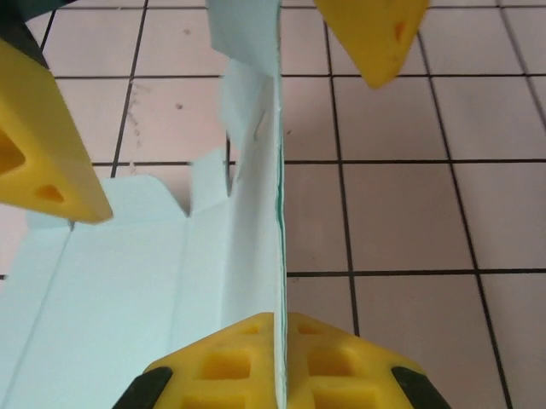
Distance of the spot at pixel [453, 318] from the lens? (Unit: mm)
251 millimeters.
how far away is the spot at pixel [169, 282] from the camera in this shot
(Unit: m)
0.258 meters.
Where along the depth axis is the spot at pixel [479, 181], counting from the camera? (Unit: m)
0.294 meters.
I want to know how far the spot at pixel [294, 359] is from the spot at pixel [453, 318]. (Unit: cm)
23.4 centimeters.
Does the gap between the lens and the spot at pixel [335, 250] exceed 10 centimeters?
Yes.
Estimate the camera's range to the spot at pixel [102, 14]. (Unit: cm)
37.0 centimeters.
